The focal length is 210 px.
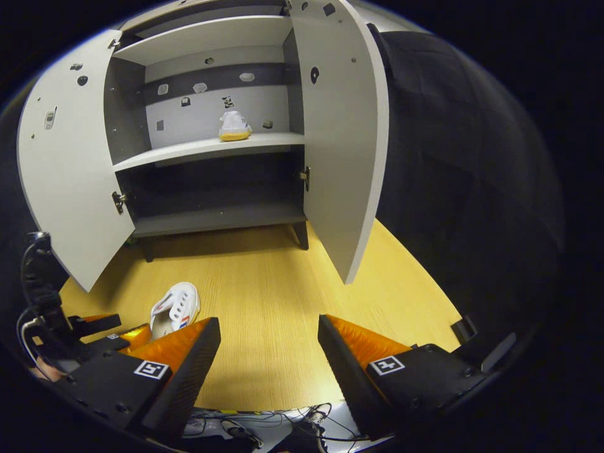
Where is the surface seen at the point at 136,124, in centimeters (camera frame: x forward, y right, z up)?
(38.4, -49.3, 37.8)

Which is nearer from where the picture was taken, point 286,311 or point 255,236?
point 286,311

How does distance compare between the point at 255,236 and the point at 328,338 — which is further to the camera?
the point at 255,236

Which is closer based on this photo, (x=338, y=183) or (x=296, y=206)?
(x=338, y=183)

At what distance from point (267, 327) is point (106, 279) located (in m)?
0.513

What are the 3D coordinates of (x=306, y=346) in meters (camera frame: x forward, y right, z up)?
(0.317, 0.019, -0.254)

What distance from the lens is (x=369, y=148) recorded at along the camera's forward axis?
0.656ft

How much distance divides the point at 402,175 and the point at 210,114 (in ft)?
3.112

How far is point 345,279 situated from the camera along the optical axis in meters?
0.306

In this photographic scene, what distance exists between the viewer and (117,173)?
0.320m

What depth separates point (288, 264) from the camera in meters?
0.522

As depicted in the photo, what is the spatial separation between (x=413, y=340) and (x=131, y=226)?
0.747 meters

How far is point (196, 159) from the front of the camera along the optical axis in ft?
2.021

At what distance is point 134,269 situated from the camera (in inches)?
16.80

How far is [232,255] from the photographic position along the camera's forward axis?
0.536 m

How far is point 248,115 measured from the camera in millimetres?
558

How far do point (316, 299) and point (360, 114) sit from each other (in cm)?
40.3
